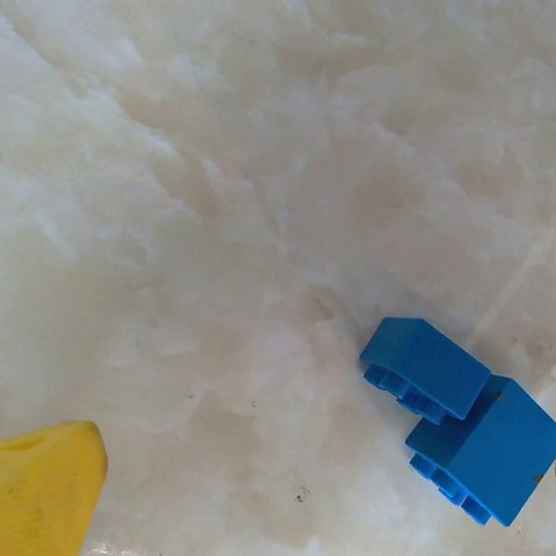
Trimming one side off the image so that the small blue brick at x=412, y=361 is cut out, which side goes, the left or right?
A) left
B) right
B
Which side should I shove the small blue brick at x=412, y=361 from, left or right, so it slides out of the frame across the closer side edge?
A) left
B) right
A
